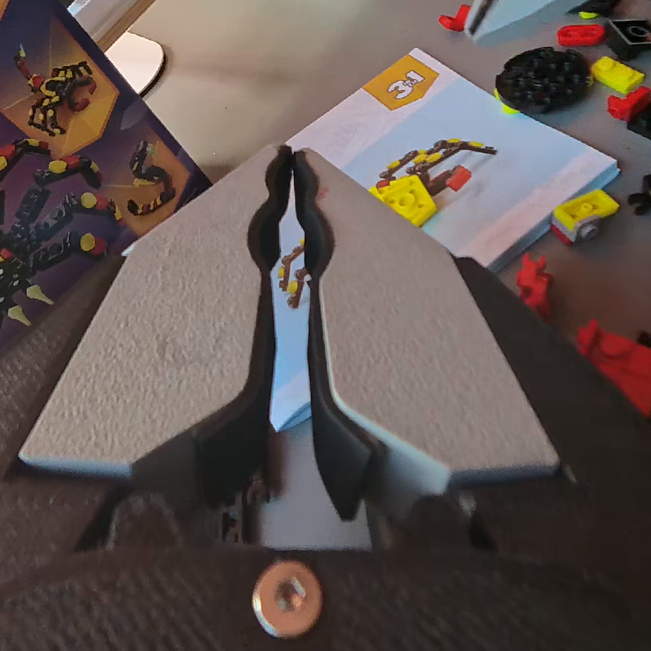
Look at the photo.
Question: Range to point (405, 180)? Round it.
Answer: 20 cm

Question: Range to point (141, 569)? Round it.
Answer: 6 cm

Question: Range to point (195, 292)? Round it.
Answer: 9 cm

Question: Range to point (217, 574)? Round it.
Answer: 6 cm

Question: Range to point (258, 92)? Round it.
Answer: 26 cm

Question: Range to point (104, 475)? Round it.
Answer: 7 cm

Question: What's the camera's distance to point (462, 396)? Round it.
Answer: 8 cm

